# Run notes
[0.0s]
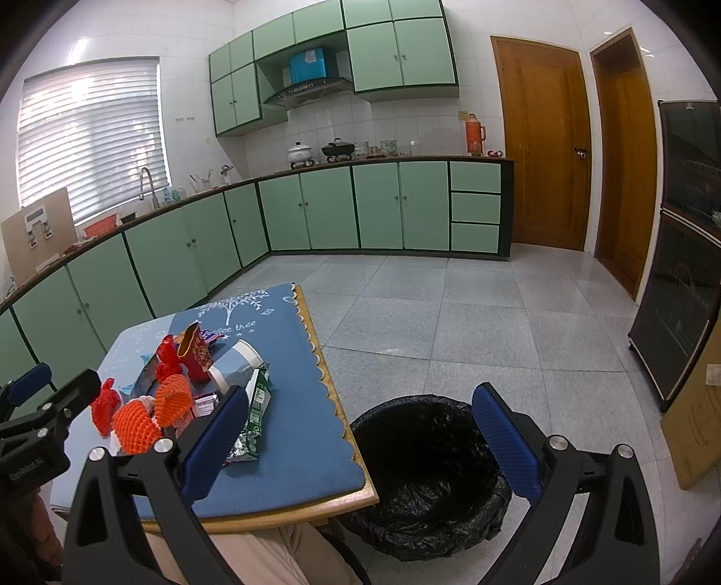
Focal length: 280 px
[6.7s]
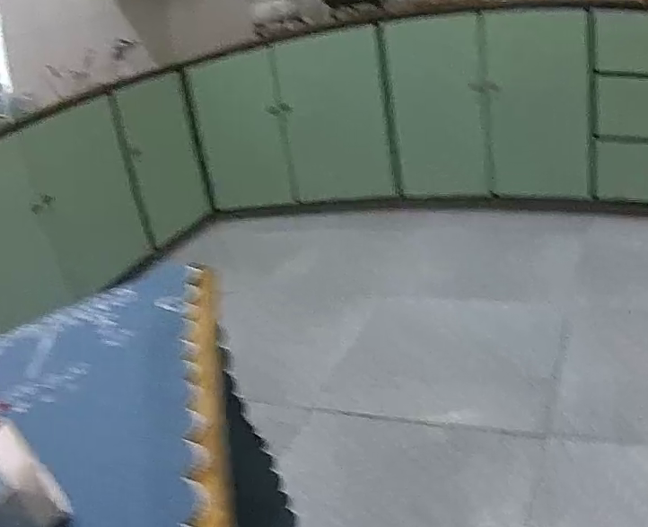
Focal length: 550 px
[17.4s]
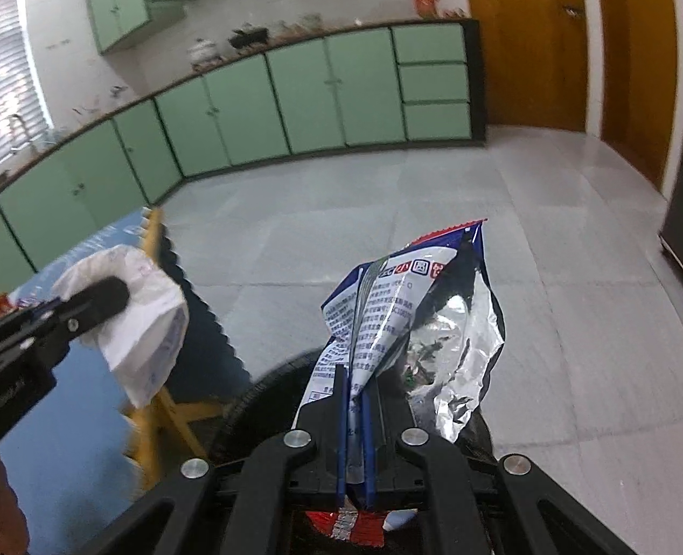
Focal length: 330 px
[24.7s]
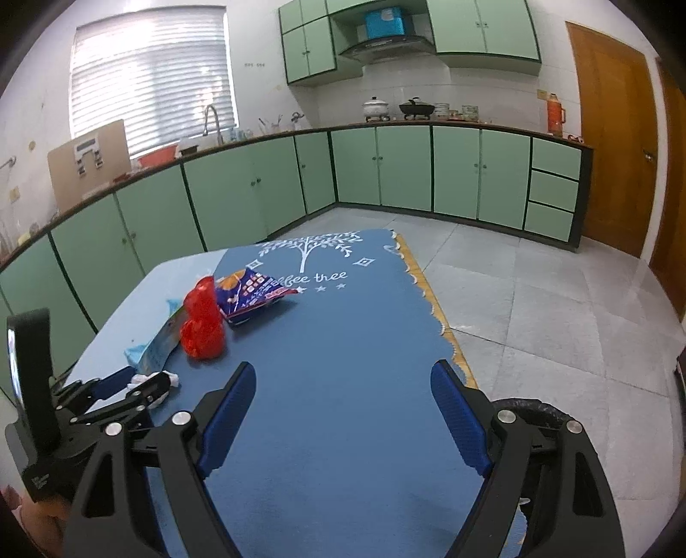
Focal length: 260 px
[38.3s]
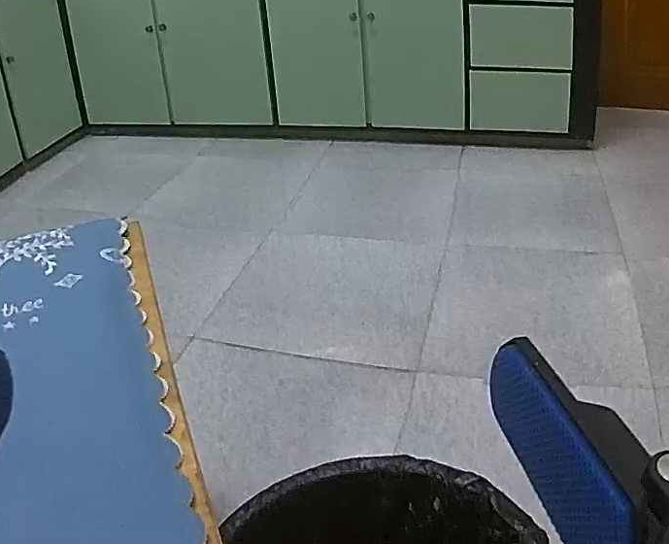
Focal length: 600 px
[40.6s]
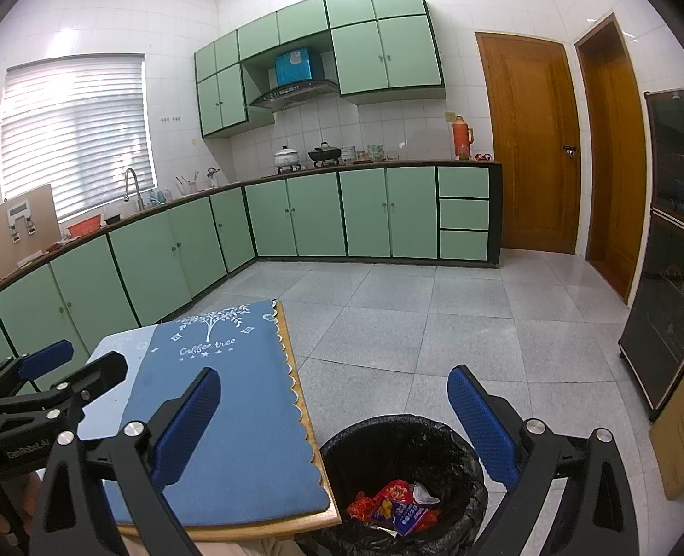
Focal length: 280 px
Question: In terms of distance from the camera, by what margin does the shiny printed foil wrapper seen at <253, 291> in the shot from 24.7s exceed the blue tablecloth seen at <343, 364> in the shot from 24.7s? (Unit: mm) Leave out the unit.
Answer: 87

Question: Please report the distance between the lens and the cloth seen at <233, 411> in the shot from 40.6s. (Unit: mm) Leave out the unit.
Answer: 377

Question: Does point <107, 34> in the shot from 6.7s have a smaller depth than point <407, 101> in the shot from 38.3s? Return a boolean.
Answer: False

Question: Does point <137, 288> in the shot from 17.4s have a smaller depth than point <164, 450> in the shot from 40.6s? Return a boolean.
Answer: False

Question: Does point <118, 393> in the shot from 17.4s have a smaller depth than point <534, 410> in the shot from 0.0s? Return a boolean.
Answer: True

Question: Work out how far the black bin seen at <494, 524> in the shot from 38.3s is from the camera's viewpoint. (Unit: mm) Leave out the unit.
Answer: 566

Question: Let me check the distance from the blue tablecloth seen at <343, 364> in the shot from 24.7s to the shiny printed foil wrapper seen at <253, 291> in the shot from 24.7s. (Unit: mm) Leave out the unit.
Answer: 163

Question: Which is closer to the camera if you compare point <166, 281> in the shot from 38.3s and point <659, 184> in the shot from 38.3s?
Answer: point <166, 281> in the shot from 38.3s

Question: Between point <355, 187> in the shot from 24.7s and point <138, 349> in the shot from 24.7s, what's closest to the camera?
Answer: point <138, 349> in the shot from 24.7s

